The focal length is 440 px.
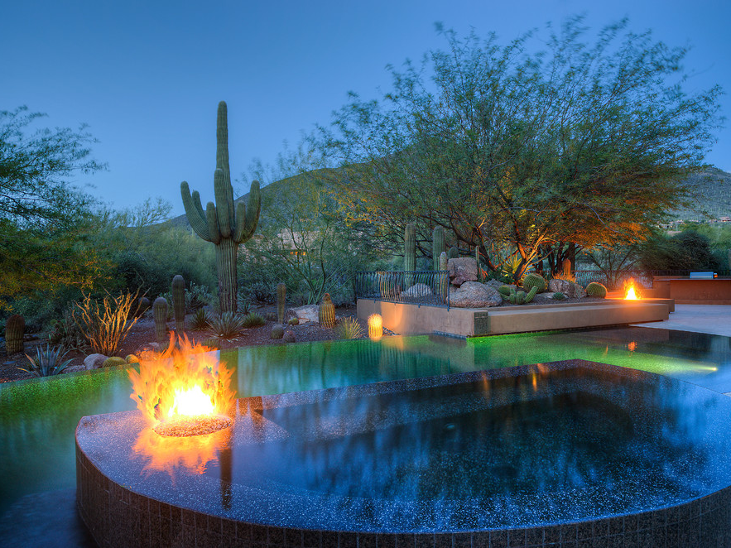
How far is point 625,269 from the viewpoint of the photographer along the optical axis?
70.1 ft

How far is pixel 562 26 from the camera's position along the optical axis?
11369mm

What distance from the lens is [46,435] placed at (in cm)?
339

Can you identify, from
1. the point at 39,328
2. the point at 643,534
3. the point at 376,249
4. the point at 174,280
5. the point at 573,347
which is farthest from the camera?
the point at 376,249

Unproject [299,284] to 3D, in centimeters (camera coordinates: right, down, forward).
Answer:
(-237, 37, 1582)

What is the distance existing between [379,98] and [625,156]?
6.65 m

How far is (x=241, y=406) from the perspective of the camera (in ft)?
11.5

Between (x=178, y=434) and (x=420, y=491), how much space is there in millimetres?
1582

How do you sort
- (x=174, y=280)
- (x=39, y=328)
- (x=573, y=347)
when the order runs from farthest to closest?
1. (x=39, y=328)
2. (x=174, y=280)
3. (x=573, y=347)

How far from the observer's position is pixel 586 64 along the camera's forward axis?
1129cm

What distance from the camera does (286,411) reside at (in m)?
3.52

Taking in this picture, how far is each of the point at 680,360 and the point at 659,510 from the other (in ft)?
16.0

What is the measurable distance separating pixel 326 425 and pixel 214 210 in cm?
814

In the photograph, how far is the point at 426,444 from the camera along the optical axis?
9.13ft

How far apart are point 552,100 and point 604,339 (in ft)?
23.1

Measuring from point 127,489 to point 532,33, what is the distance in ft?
41.2

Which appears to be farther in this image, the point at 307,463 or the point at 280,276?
the point at 280,276

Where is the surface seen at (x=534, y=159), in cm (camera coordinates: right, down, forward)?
(433, -294, 1105)

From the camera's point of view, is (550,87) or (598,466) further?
(550,87)

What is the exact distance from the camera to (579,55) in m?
11.3

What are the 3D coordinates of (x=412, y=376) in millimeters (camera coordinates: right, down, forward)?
(525, 1130, 4813)

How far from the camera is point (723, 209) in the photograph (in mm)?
36998
